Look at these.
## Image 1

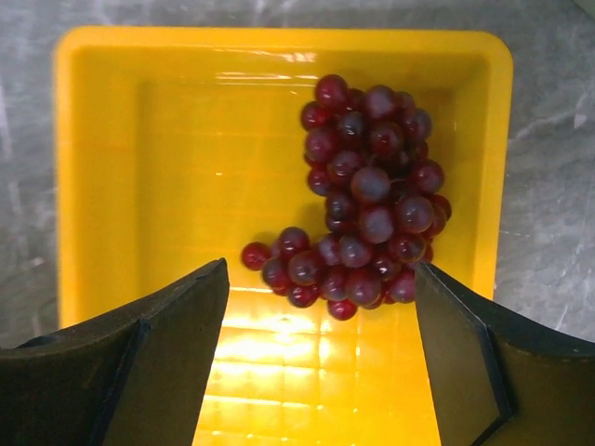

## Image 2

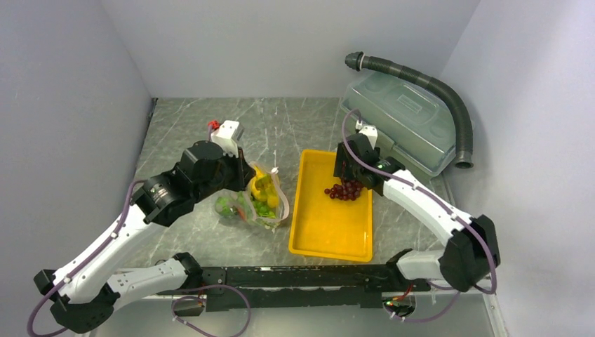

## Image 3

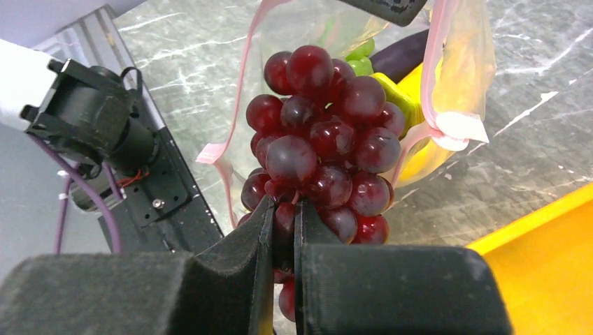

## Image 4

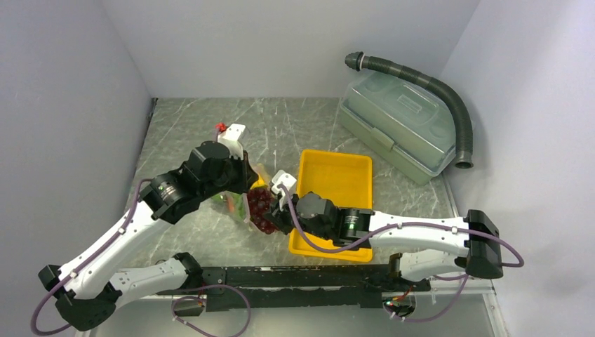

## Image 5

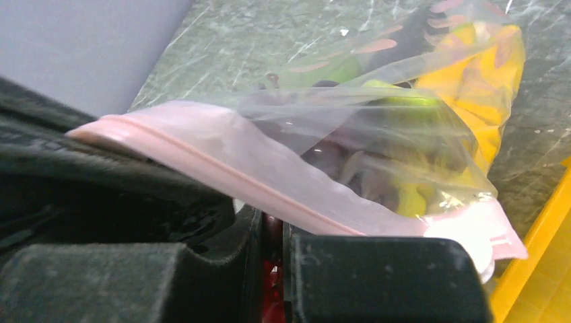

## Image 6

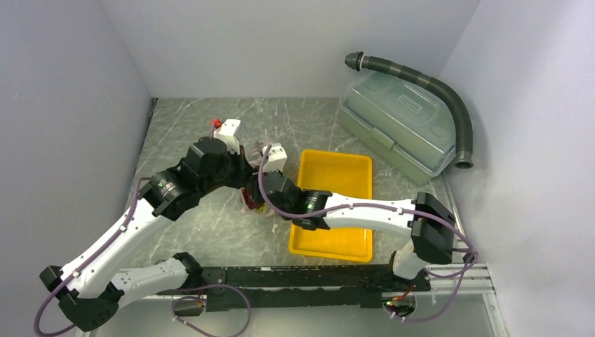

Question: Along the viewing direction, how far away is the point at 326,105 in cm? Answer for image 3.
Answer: 14.4 centimeters.

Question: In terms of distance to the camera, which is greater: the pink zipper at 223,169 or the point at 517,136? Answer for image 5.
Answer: The point at 517,136.

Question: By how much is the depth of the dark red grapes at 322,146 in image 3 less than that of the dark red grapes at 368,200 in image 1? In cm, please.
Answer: 7.7 centimeters.

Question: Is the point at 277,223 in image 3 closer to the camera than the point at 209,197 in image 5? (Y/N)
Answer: N.

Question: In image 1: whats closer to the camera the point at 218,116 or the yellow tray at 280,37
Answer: The yellow tray at 280,37.

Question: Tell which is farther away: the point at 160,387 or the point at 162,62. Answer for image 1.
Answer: The point at 162,62.

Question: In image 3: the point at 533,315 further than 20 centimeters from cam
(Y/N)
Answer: Y.

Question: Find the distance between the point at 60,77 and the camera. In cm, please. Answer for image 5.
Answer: 44.3 centimeters.

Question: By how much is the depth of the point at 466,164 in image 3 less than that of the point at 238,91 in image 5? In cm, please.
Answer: 9.4 centimeters.

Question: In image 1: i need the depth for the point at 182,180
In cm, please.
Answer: 29.1 centimeters.

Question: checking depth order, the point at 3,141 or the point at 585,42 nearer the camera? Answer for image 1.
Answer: The point at 585,42.

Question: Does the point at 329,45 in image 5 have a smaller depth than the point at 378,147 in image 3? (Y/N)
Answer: N.

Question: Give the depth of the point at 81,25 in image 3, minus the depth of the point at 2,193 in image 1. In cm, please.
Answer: 18.1 centimeters.

